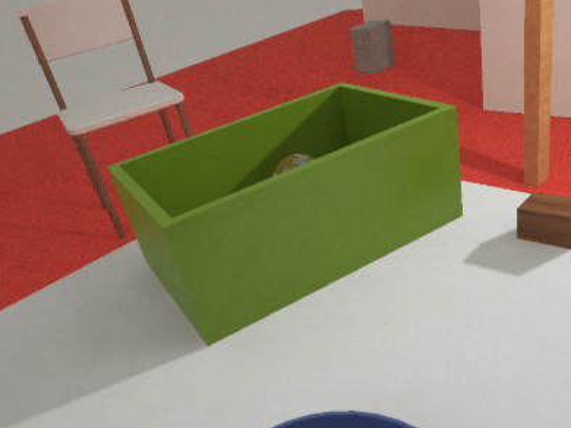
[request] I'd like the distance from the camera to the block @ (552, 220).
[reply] 48.6 cm.
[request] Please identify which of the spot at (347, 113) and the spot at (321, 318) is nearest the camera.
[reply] The spot at (321, 318).
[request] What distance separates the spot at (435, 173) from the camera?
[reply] 54.3 cm.
